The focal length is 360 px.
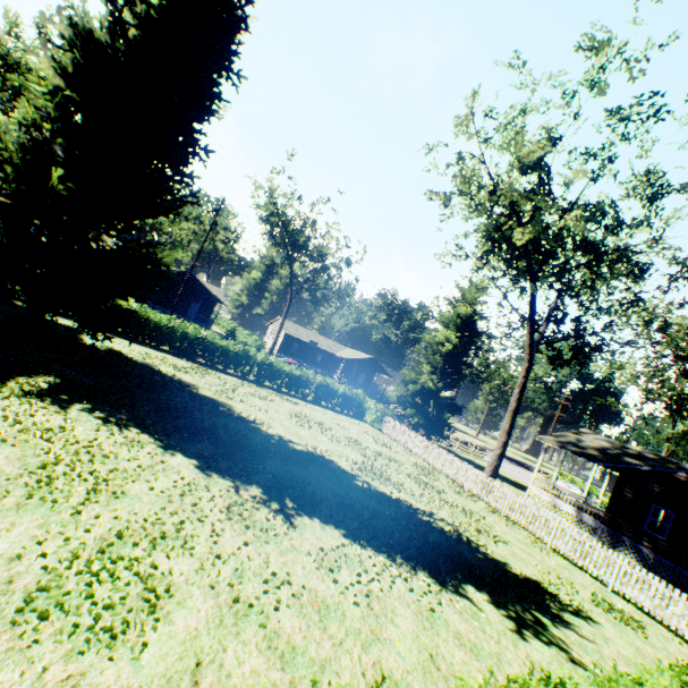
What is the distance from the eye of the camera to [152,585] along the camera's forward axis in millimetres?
5186

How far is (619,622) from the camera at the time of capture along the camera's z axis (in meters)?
11.1

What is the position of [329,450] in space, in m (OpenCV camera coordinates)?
(-0.67, 4.89, 16.61)

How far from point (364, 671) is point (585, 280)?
80.6 feet

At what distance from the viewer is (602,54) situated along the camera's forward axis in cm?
1366

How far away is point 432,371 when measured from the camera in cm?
3388

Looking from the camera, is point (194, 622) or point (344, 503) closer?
point (194, 622)

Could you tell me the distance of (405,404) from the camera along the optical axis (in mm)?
33661

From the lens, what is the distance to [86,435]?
8.65 meters

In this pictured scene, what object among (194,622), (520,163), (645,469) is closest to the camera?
(194,622)

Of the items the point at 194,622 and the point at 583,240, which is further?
the point at 583,240

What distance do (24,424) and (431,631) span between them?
30.7 feet

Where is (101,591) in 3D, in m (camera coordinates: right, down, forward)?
(-3.19, 3.25, 4.81)

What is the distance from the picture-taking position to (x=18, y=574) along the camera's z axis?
4.56 m

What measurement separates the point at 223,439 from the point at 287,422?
6455 mm

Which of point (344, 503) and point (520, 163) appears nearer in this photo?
point (344, 503)

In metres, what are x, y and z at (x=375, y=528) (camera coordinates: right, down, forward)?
(0.91, 5.28, 10.35)

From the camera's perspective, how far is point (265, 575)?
6.46m

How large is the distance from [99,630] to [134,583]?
934 millimetres

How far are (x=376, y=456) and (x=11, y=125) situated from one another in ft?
64.6

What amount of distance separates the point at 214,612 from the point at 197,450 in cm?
582

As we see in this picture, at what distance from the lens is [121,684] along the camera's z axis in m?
3.84

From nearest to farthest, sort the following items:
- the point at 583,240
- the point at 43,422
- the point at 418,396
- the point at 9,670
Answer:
the point at 9,670 → the point at 43,422 → the point at 583,240 → the point at 418,396
